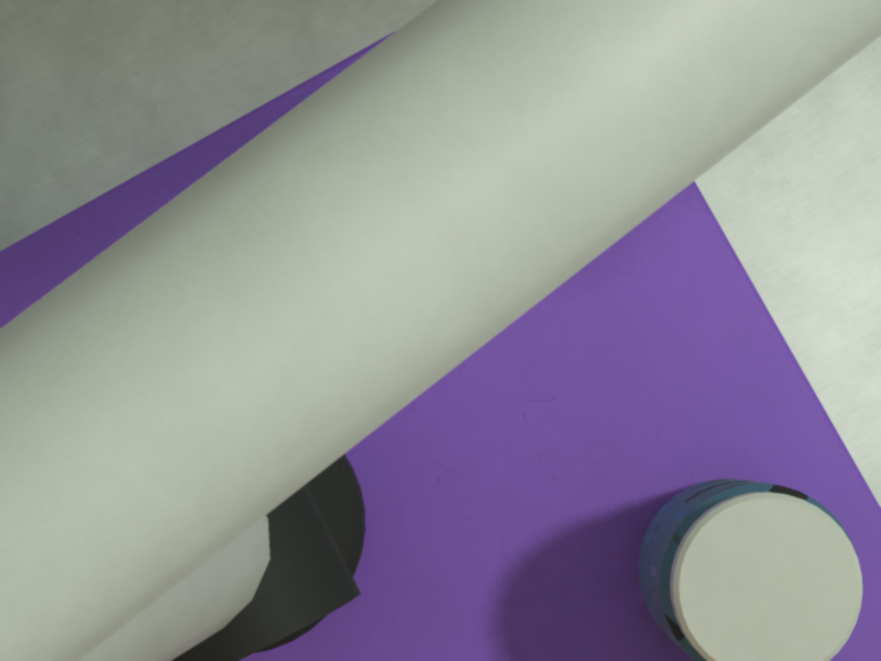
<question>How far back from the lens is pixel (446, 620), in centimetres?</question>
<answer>It's about 93.6 cm away.</answer>
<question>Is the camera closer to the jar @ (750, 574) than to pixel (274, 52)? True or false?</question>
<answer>true</answer>
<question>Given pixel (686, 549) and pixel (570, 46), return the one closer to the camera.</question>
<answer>That's pixel (570, 46).</answer>
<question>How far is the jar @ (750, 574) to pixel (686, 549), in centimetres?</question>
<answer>Just about 2.5 cm.</answer>
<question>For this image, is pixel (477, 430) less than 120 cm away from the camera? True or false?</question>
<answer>true</answer>
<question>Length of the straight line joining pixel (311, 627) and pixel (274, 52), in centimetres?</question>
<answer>Looks like 101.0 cm.</answer>
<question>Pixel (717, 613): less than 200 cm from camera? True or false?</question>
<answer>true</answer>
